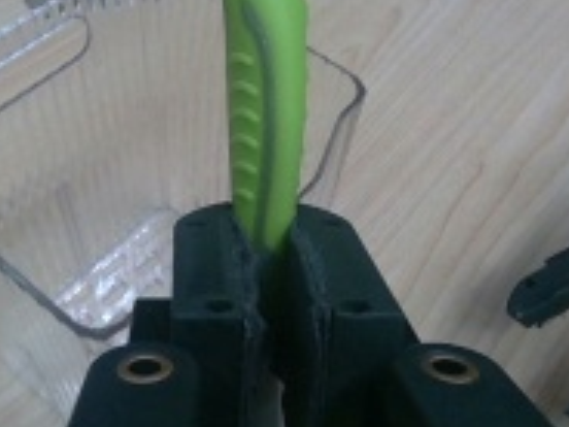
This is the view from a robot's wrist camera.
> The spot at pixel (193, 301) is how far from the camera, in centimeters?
7.8cm
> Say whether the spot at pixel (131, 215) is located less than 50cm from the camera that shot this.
yes
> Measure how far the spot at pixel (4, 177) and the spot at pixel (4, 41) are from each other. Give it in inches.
1.8in
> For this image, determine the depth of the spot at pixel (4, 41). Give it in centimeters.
18.5cm
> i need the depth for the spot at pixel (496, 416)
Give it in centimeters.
6.6cm
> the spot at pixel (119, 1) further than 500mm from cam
no
